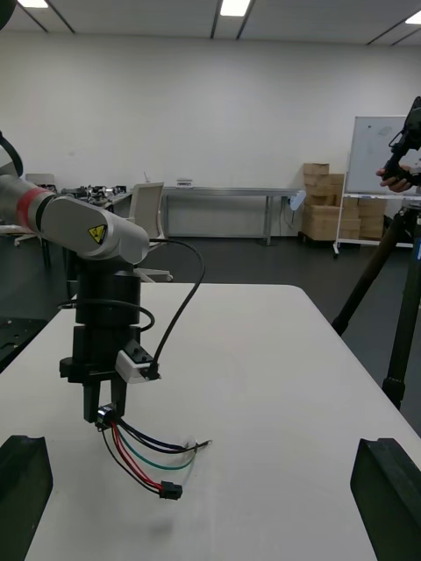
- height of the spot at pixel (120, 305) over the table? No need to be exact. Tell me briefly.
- It's 21 centimetres up.
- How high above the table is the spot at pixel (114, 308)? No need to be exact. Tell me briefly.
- Its height is 20 centimetres.
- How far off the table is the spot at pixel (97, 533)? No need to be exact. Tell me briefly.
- It's 0 centimetres up.
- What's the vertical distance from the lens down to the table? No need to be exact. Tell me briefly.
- It's 37 centimetres up.
